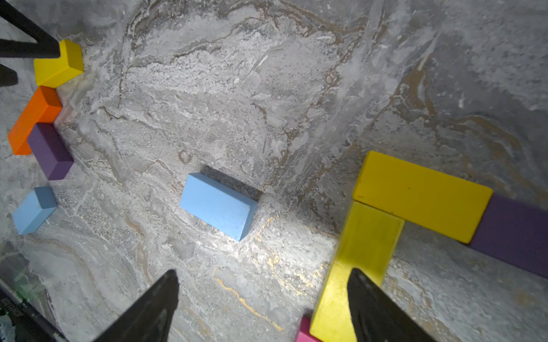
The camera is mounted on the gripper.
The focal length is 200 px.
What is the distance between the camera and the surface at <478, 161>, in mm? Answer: 124 mm
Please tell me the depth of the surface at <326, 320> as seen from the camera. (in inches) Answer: 5.4 in
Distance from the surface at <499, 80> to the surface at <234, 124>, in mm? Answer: 172 mm
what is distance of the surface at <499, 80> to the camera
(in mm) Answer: 124 mm
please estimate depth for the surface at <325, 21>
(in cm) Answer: 14.8 cm
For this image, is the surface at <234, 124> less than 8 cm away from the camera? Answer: no
